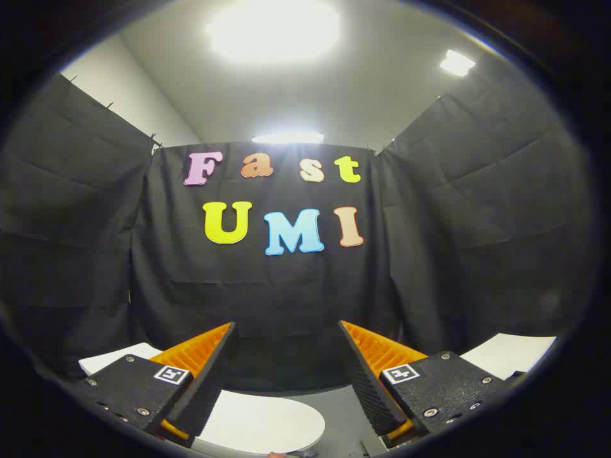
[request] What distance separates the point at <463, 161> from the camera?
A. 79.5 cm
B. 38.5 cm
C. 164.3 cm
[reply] A
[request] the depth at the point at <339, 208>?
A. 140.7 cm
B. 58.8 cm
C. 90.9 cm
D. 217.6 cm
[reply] A
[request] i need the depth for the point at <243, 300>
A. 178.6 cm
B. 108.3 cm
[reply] B
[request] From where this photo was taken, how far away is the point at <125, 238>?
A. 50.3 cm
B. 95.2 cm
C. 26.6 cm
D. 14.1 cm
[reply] B
